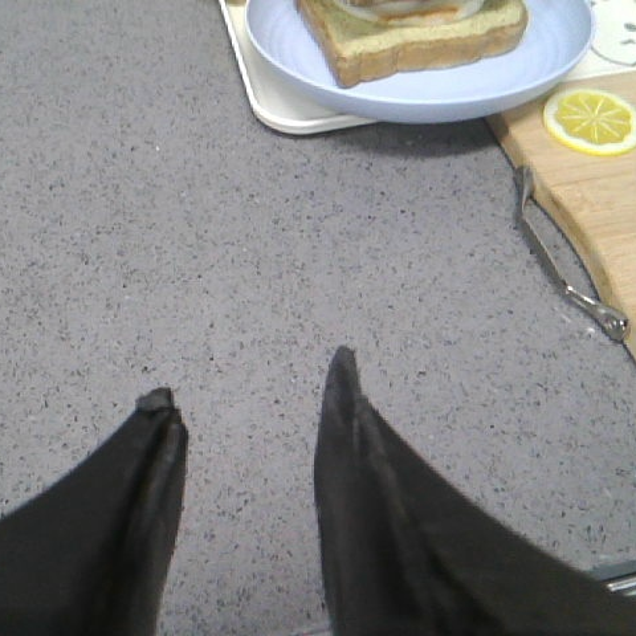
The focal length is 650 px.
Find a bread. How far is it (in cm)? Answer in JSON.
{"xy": [362, 49], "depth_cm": 41.0}
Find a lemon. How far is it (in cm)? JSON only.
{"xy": [595, 122], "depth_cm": 39.4}
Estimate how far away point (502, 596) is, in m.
0.06
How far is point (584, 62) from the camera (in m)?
0.46
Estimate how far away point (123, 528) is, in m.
0.08
